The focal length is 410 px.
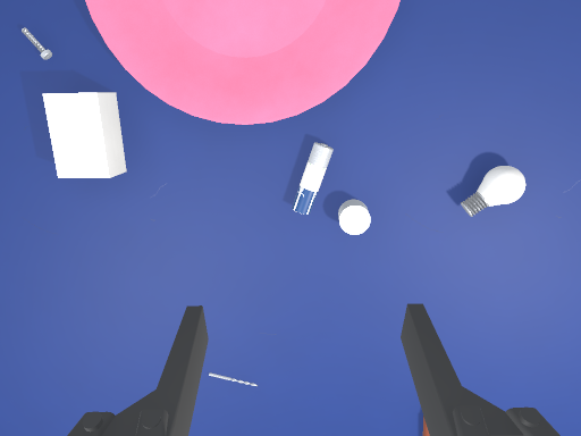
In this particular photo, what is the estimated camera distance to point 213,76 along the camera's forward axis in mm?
355

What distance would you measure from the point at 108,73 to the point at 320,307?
0.304 m

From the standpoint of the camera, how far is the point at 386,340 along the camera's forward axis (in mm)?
429

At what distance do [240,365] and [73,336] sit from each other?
191 millimetres

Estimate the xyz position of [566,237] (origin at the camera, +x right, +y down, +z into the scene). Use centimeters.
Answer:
(26.1, 1.9, 38.3)

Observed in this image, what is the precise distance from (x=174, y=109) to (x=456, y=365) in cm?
38.7

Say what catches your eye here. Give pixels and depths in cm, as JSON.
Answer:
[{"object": "bolt", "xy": [38, 44], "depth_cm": 36.2}, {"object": "bulb", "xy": [496, 190], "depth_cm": 34.6}, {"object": "block", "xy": [85, 134], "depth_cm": 35.5}, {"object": "battery", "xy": [312, 178], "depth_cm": 36.6}, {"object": "cylinder", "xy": [354, 217], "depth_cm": 37.0}]

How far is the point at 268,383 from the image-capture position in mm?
456

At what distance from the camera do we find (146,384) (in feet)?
1.539

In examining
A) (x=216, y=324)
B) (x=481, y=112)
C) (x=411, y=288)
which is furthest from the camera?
(x=216, y=324)

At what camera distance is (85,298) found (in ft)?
1.449

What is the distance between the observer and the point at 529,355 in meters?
0.422

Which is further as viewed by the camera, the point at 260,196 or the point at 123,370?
the point at 123,370

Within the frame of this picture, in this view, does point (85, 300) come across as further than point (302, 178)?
Yes

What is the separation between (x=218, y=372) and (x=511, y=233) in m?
0.340

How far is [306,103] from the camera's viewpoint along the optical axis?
343 mm

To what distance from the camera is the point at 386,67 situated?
0.352 metres

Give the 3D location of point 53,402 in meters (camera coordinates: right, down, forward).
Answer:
(-0.284, 0.222, 0.487)
